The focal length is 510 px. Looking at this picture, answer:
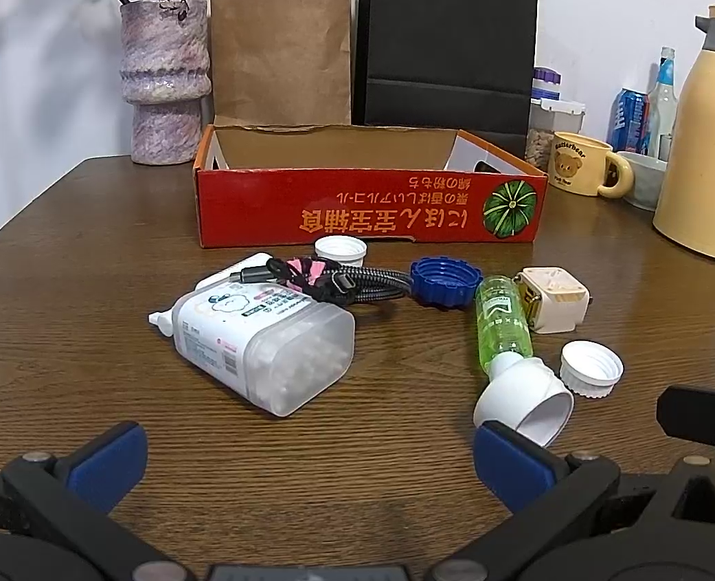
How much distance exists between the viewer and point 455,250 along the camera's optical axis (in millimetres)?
458

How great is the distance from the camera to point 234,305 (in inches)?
10.31

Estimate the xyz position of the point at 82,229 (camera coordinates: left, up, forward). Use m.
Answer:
(0.269, 0.061, 0.453)

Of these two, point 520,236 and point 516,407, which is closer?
point 516,407

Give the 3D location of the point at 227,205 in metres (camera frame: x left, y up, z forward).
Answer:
(0.106, 0.070, 0.408)

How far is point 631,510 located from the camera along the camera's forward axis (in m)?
0.08

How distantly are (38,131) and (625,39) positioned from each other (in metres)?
1.05

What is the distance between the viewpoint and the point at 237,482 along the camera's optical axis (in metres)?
0.21

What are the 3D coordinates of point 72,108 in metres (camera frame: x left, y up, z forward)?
(0.457, 0.300, 0.705)

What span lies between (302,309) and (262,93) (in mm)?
530

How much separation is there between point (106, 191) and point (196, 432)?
0.44 m

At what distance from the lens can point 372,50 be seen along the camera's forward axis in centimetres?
64.4

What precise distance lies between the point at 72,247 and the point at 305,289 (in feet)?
0.91

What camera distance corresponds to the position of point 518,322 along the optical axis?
28.9cm

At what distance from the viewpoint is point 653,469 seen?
226 mm

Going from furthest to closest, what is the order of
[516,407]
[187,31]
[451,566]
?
[187,31] > [516,407] > [451,566]

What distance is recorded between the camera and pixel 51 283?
13.83 inches

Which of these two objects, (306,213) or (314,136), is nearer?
(306,213)

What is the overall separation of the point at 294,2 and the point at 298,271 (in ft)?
1.81

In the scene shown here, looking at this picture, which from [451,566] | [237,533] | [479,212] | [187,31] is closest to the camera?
[451,566]

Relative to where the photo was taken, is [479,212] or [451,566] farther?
[479,212]

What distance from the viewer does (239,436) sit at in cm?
23.5

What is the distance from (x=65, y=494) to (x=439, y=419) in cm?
20.9
